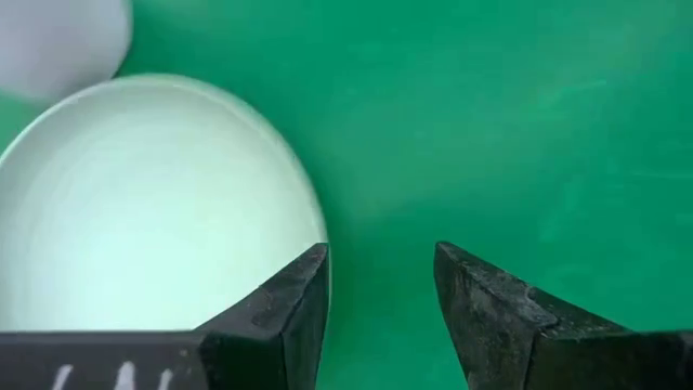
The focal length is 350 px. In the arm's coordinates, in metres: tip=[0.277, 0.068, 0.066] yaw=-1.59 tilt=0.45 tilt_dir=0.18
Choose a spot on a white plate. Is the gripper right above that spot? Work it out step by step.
White plate: at (159, 210)
Where the gripper would land: (383, 248)
Error right in the picture: about -0.124 m
Error up in the picture: about 0.021 m
Picture right, in the arm's axes = (cos(yaw), sin(yaw)) = (cos(-1.59), sin(-1.59)) = (-0.019, -1.000)
Picture up, in the arm's axes = (-sin(yaw), cos(yaw)) = (1.000, -0.019)
Move = error right * picture right + error up * picture up = -0.124 * (-0.019, -1.000) + 0.021 * (1.000, -0.019) = (0.023, 0.124) m
New position = tip + move = (0.277, 0.068) + (0.023, 0.124) = (0.300, 0.192) m
Length of the move = sqrt(0.023^2 + 0.124^2) = 0.126 m
Lined up (within 0.02 m)? 0.126 >= 0.02, so no
